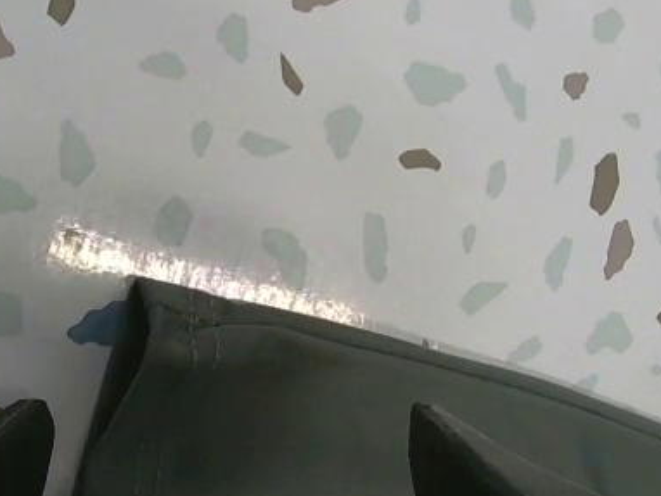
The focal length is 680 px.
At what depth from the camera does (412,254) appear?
7.70 inches

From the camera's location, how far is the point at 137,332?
0.156m

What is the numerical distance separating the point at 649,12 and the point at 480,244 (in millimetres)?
104

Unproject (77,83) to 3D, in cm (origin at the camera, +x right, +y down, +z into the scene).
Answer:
(-5.7, -3.7, 14.9)

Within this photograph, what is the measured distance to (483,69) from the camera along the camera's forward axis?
8.13 inches

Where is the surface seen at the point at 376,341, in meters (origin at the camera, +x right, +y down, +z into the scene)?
(0.013, 0.026, 0.189)

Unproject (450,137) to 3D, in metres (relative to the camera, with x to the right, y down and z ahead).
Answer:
(0.034, -0.031, 0.201)

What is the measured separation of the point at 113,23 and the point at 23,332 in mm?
73

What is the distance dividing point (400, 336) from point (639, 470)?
0.381 feet

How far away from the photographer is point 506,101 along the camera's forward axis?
0.211 m

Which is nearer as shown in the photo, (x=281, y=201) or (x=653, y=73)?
(x=281, y=201)

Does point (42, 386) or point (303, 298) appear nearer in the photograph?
point (42, 386)

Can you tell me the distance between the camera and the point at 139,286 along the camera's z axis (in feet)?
0.514

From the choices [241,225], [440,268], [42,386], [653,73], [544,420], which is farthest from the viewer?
[653,73]

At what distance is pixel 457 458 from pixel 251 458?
2.95 inches

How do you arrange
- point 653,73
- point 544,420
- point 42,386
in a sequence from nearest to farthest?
point 42,386 → point 544,420 → point 653,73

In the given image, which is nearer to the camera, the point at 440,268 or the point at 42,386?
the point at 42,386

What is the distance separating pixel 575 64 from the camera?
8.85 inches

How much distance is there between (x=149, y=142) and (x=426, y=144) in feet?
0.262

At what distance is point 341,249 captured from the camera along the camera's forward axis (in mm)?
184

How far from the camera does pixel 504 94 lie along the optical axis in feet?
0.691

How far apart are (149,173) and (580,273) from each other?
0.478 feet

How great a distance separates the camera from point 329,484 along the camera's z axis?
183mm
